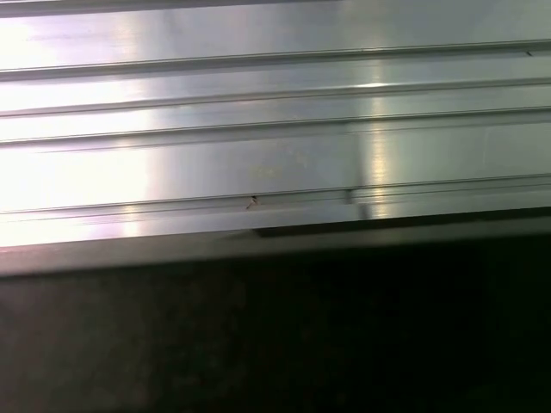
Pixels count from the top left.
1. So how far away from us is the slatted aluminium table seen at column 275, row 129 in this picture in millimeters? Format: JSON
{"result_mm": 200}
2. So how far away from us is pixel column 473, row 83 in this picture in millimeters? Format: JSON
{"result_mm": 202}
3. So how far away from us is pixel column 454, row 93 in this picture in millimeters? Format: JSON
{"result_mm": 203}
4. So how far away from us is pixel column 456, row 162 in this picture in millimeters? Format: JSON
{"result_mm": 208}
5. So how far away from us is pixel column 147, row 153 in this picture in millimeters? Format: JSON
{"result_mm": 199}
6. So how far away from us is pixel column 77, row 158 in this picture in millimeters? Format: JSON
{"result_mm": 197}
